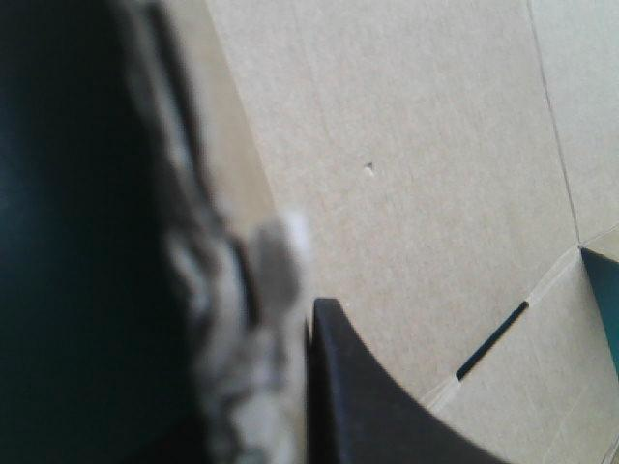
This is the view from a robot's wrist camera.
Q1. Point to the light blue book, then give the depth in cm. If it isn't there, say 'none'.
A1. none

Q2. Give the pixel coordinates of the flat brown cardboard box. If it isn't there, say 'none'.
A2. column 406, row 145

